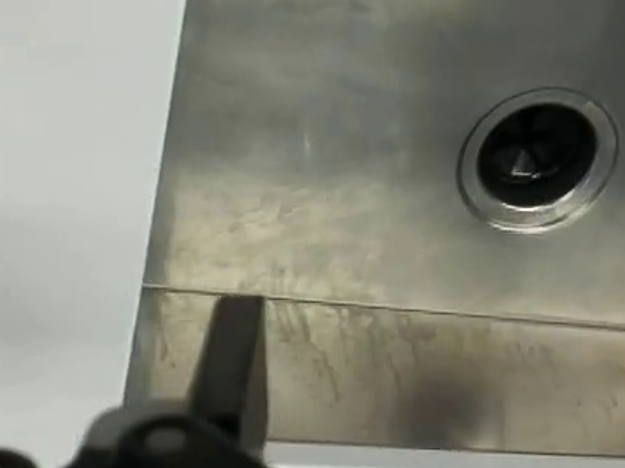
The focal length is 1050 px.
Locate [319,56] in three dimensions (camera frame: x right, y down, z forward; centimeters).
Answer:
(0.5, -11.5, 67.7)

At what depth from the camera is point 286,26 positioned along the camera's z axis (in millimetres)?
661

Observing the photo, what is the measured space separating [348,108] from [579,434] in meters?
0.303

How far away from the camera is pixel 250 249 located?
0.760 meters

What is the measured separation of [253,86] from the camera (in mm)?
684

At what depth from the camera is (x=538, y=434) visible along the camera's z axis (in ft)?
2.548

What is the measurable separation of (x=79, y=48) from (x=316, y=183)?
0.287 metres

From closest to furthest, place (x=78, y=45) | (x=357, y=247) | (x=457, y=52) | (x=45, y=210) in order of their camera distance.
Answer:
1. (x=78, y=45)
2. (x=45, y=210)
3. (x=457, y=52)
4. (x=357, y=247)

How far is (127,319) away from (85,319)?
2.1cm

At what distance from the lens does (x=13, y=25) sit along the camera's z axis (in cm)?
46.4

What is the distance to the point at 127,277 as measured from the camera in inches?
21.60

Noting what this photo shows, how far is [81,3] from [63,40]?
2.0cm

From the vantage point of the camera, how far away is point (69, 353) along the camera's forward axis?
57.3 cm

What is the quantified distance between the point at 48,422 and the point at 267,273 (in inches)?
8.72

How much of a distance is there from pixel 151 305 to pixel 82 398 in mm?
179

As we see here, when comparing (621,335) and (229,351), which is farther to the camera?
(621,335)

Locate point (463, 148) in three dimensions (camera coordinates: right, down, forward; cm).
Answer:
(10.6, -6.0, 73.4)

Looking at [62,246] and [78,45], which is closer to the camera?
[78,45]

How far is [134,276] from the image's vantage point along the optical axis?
1.799ft

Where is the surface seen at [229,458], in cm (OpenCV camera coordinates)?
(-0.9, 2.4, 11.4)

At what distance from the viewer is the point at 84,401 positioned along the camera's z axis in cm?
59.3

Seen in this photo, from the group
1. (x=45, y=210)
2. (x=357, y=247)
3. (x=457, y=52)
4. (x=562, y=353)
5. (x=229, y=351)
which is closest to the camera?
(x=229, y=351)

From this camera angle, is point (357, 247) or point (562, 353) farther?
point (562, 353)
